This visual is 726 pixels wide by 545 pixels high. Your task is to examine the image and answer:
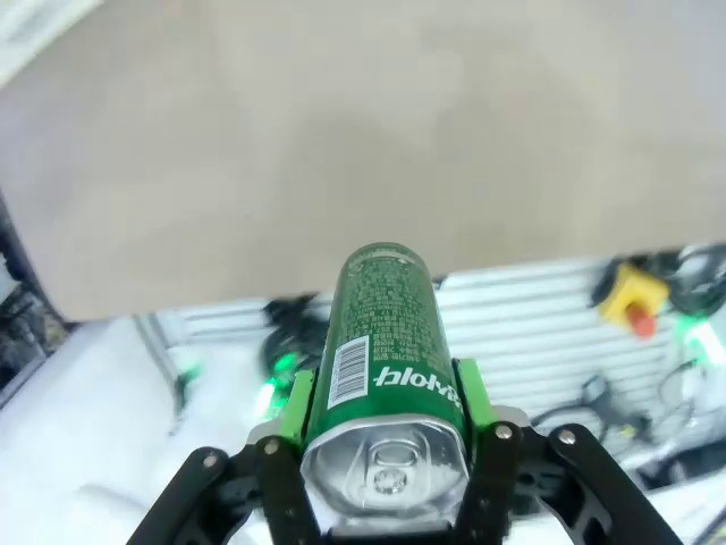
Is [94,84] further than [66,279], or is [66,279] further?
[66,279]

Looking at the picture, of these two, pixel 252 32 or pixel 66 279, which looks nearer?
pixel 252 32

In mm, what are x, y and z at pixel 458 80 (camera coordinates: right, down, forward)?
(72, -154, 287)

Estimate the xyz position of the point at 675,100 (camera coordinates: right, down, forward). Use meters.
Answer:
(0.267, -0.154, 0.256)

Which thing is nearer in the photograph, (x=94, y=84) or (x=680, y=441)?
(x=94, y=84)

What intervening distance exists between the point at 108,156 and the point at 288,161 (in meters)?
0.206

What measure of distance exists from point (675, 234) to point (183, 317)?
687mm

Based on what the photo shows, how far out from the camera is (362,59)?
0.948 ft

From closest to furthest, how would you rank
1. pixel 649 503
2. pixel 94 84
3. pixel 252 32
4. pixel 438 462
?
pixel 649 503, pixel 438 462, pixel 252 32, pixel 94 84

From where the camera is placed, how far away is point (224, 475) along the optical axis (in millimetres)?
95

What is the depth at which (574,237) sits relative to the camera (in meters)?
0.337

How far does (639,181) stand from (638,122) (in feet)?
0.175

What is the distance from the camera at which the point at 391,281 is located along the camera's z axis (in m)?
0.167

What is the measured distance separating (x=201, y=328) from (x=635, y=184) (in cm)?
63.0

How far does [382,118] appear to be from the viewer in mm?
311

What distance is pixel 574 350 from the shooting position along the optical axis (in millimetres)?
557

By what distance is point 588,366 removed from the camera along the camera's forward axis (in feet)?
1.863

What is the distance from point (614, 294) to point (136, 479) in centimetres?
189.0

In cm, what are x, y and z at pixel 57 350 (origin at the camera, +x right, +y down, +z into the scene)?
(-136.3, 31.3, 143.4)

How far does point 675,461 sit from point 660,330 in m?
0.379

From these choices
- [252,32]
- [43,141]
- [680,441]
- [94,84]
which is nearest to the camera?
[252,32]

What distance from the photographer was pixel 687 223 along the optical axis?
1.006ft

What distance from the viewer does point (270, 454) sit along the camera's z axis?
9.8cm
